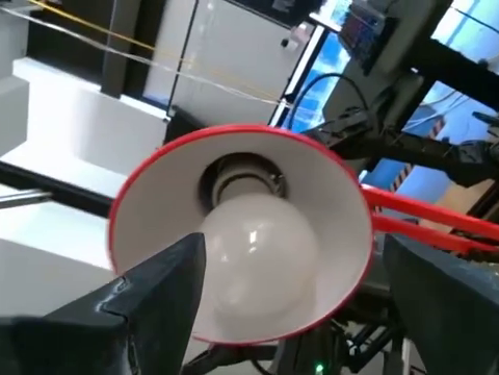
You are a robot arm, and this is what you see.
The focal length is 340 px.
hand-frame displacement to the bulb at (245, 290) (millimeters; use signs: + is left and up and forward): 20, -46, 37
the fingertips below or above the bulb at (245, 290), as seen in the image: above
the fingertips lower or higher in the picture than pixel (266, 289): higher
